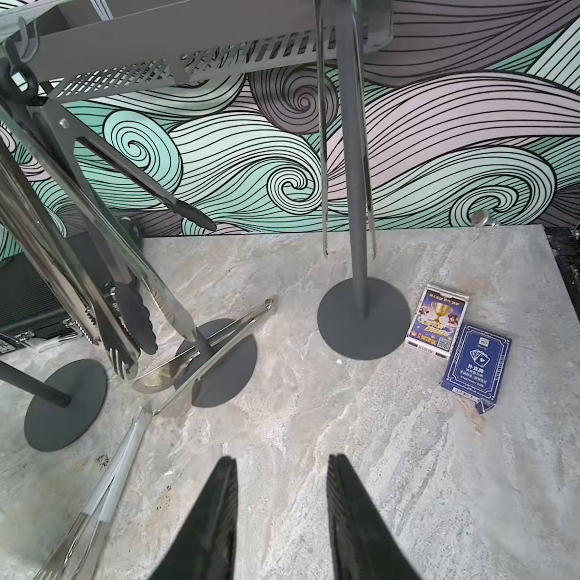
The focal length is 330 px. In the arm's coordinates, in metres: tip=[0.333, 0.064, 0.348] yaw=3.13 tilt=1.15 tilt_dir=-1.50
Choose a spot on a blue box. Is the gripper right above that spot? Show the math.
Blue box: pixel (481, 349)
Spot straight below the gripper: (334, 545)
Error right in the image ≈ 0.214 m
Error up in the image ≈ 0.194 m
Image right, in the arm's axes = (cos(yaw), sin(yaw)) = (cos(3.13), sin(3.13)) = (-1.000, 0.012)
Image up, in the arm's axes = (-sin(yaw), cos(yaw)) = (-0.012, -1.000)
Move = error right × image right + error up × image up = 0.214 × (-1.000, 0.012) + 0.194 × (-0.012, -1.000) = (-0.216, -0.191) m
New position = tip + move = (0.333, 0.064) + (-0.216, -0.191) = (0.117, -0.127) m
Length of the move = √((-0.216)² + (-0.191)²) = 0.288 m
Lined up (within 0.02 m)? 0.288 ≥ 0.02, so no
